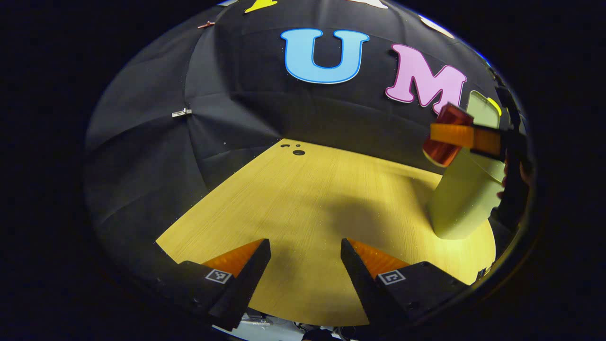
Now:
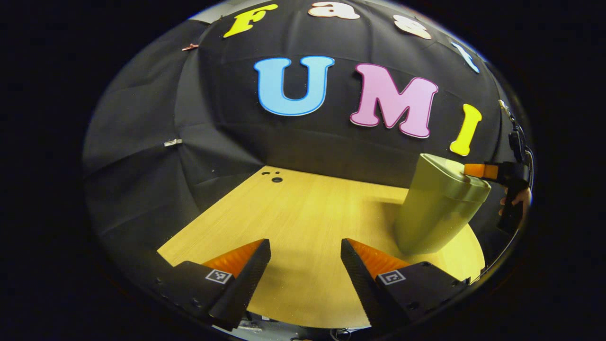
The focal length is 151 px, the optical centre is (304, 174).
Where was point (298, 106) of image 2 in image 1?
[330, 74]
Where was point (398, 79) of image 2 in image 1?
[432, 63]
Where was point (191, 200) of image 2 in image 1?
[198, 177]
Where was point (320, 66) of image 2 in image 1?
[355, 40]
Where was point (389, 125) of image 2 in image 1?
[423, 103]
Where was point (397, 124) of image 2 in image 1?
[431, 104]
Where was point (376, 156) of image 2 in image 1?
[407, 135]
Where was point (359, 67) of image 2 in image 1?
[394, 46]
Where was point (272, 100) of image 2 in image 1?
[300, 67]
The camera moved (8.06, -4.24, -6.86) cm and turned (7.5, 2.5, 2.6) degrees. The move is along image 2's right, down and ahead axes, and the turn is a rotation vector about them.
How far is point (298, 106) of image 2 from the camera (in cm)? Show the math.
In image 1: (330, 74)
Lens distortion: too large to triangulate
Estimated depth ≈ 56.0 cm
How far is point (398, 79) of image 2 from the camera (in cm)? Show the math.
In image 1: (432, 63)
Lens distortion: too large to triangulate
Estimated depth ≈ 39.7 cm
